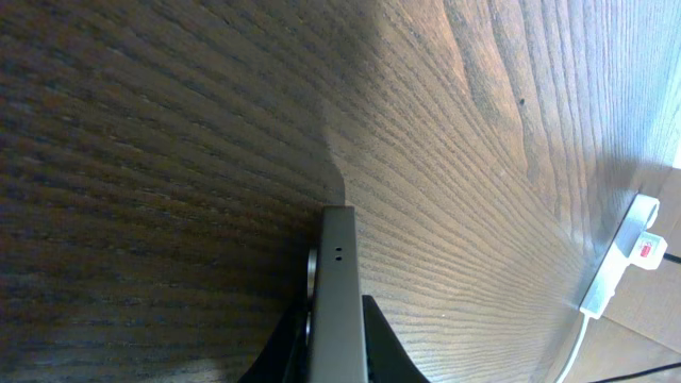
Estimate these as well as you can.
Q1. What's the camera depth reading for pixel (x=251, y=252)? Tell me briefly.
A1. The photo places pixel (x=251, y=252) at a depth of 7.9 centimeters.

Q2. which is nearer, pixel (x=427, y=173) or pixel (x=317, y=344)
Use a full sentence.
A2. Comparing pixel (x=427, y=173) with pixel (x=317, y=344), the nearer to the camera is pixel (x=317, y=344).

Q3. What's the camera's distance to pixel (x=479, y=228)? Tell me briefly.
A3. The z-distance from the camera to pixel (x=479, y=228) is 16.4 centimeters.

